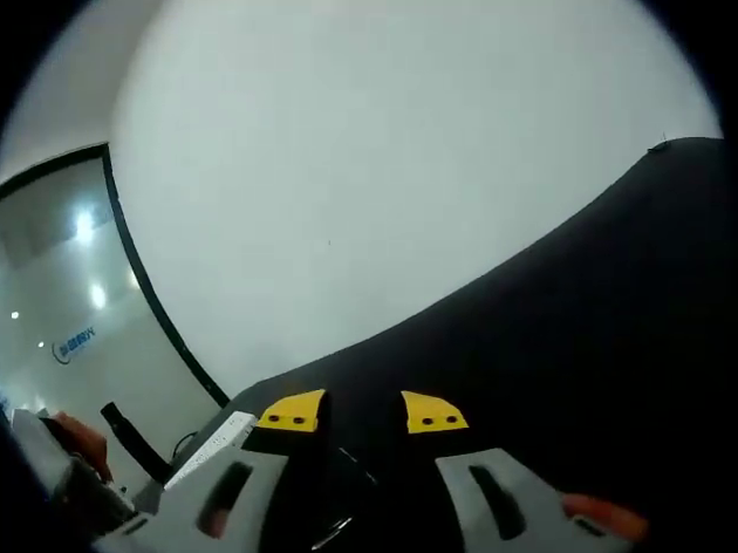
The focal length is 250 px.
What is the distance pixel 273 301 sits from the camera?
1.546 feet

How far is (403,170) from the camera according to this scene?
30.1 centimetres

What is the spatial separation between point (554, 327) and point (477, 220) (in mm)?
189

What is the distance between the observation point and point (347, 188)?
0.335 metres

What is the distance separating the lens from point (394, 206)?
12.74 inches

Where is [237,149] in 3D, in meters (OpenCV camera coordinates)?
(-0.245, -0.238, 0.372)

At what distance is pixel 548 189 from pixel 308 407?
13.34 inches

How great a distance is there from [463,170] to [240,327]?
1.911ft

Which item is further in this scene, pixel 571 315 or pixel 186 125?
pixel 186 125

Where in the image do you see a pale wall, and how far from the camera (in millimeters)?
(381,172), 312 millimeters

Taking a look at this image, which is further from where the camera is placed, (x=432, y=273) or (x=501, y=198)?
(x=432, y=273)

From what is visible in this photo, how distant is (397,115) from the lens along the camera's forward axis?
27.3cm

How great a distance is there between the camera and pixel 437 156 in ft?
0.916

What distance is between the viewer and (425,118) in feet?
0.866

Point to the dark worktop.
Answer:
[580,347]

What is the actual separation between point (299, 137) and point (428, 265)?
10.78 inches

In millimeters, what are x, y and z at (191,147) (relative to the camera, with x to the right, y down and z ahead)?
(-412, -302, 408)

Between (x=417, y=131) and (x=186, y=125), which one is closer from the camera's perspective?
(x=417, y=131)

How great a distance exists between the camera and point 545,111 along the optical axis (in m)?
0.202
